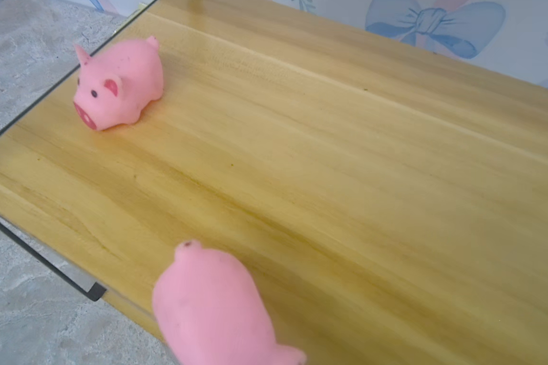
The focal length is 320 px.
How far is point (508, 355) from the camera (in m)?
0.110
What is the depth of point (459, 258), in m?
0.127
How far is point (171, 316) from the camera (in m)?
0.092
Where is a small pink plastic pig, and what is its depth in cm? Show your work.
Location: (121, 79)
Edge pixels: (77, 88), (163, 78)
Size in the image = sqrt((163 - 77)^2 + (88 - 78)^2) = 87 px
Actual size: about 4.0 cm
Depth = focal length * actual size / size in the image = 320 * 4.0 / 87 = 14.7 cm
